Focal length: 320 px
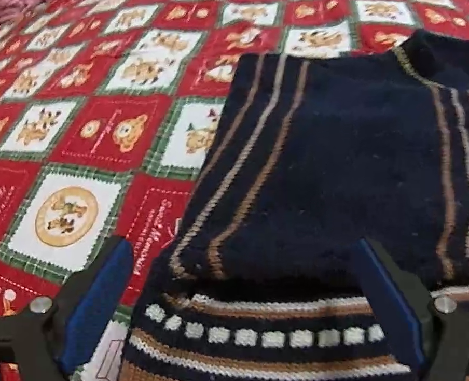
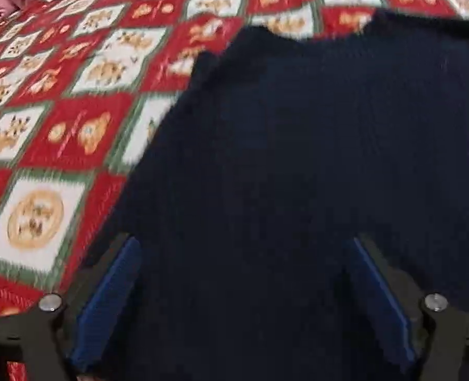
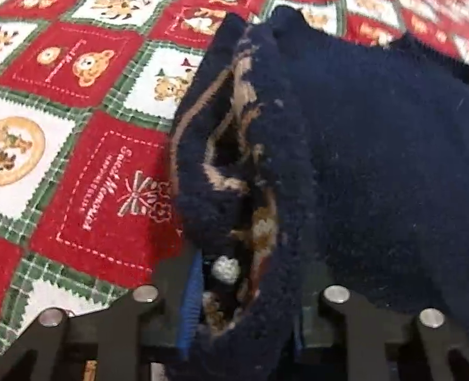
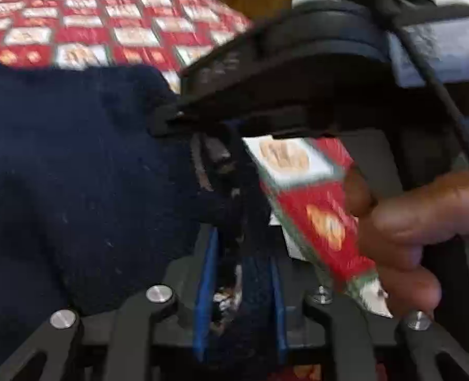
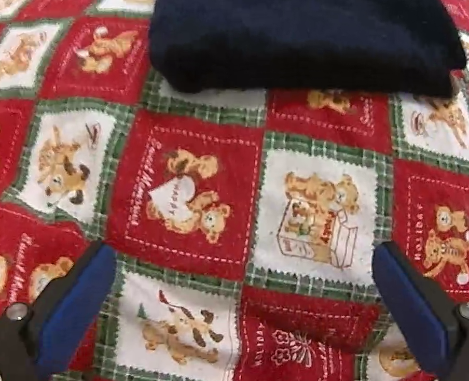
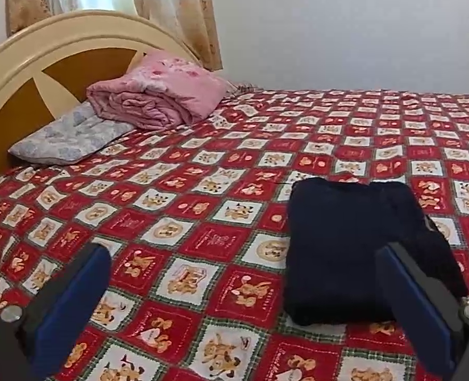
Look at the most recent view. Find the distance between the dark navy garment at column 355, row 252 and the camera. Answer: It's 383 millimetres away.
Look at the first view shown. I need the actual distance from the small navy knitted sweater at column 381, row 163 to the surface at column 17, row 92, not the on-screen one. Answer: 430 millimetres
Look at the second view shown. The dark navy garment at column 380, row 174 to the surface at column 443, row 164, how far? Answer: Roughly 40 millimetres in a straight line.
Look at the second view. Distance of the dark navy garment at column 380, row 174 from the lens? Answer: It's roughly 151 millimetres from the lens.
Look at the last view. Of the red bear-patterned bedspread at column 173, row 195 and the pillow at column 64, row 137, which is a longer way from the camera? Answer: My answer is the pillow.
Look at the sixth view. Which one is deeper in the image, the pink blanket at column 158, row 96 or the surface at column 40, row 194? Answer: The pink blanket at column 158, row 96, it's more distant.
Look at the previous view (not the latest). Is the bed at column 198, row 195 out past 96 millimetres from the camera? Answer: Yes.
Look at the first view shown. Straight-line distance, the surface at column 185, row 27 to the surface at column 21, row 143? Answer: Straight line: 256 millimetres.
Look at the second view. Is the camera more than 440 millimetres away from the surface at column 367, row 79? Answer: No.
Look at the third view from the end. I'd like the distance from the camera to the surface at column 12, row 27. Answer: I'd say 427 millimetres.
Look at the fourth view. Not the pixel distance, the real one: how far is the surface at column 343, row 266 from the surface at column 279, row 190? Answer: About 100 millimetres apart.
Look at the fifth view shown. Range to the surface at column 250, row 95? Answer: About 203 millimetres from the camera.
